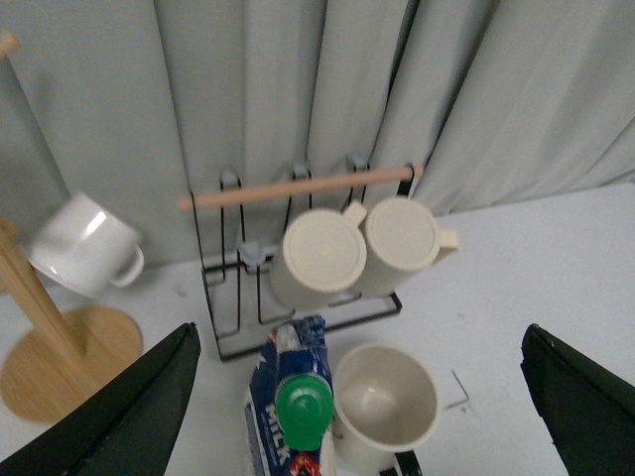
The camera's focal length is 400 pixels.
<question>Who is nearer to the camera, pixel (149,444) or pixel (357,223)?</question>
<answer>Pixel (149,444).</answer>
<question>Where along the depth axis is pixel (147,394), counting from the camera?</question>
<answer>7.4 cm.</answer>
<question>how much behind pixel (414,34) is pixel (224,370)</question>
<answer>5.6 cm.</answer>
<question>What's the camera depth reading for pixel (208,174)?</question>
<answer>41.8 cm.</answer>
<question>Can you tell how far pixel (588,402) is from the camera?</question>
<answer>7.7 cm.</answer>
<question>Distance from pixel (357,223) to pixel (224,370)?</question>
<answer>21.5 cm.</answer>
